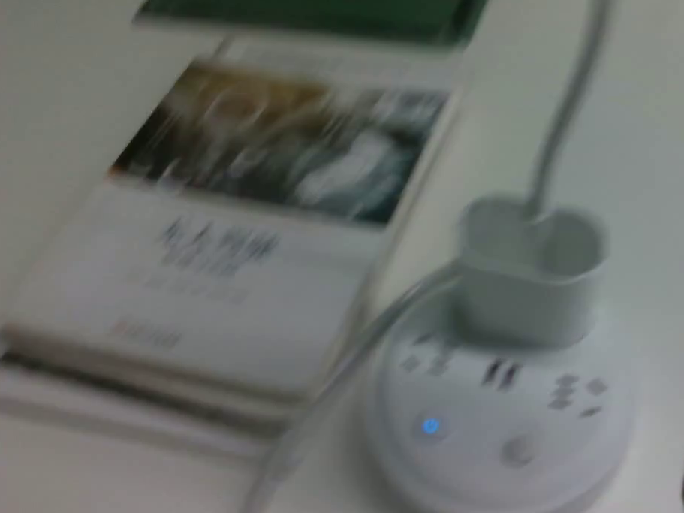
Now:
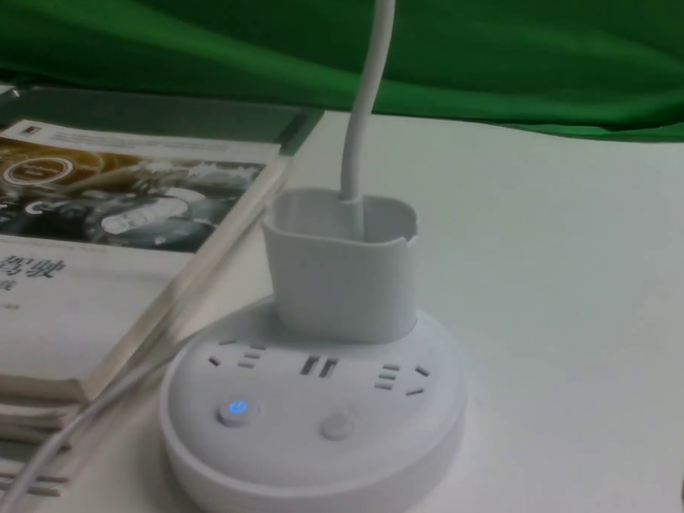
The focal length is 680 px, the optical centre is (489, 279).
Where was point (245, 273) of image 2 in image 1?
[430, 223]
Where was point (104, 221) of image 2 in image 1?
[306, 179]
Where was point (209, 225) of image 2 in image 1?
[398, 183]
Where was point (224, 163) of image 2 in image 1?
[408, 93]
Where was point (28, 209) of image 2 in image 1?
[237, 162]
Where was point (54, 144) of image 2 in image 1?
[246, 69]
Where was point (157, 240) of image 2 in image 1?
[354, 205]
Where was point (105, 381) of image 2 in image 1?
[322, 381]
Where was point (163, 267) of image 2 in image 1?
[362, 247]
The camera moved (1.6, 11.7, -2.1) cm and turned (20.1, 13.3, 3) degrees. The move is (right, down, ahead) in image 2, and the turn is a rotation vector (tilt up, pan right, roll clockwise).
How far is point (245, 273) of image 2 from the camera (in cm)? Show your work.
Match in image 1: (430, 223)
Lens distortion: small
With the camera's turn undone = (430, 223) rotated by (-20.1, -13.3, -3) degrees = (261, 479)
Shift in y = 479 − 273 = 206 px
Pixels from centre = 479 − 279 = 200 px
Depth = (focal length × move down − pixels from centre × move ahead) ÷ shift = (680 × 11.7 − 200 × (-2.1)) ÷ 206 = (7956 − (-420)) ÷ 206 = 8376 ÷ 206 = 40.7 cm
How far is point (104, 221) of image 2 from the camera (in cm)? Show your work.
Match in image 1: (306, 179)
Lens distortion: small
With the camera's turn undone = (306, 179) rotated by (-20.1, -13.3, -3) degrees = (117, 439)
Shift in y = 439 − 221 = 218 px
Pixels from centre = 439 − 279 = 160 px
Depth = (focal length × move down − pixels from centre × move ahead) ÷ shift = (680 × 11.7 − 160 × (-2.1)) ÷ 218 = (7956 − (-336)) ÷ 218 = 8292 ÷ 218 = 38.0 cm
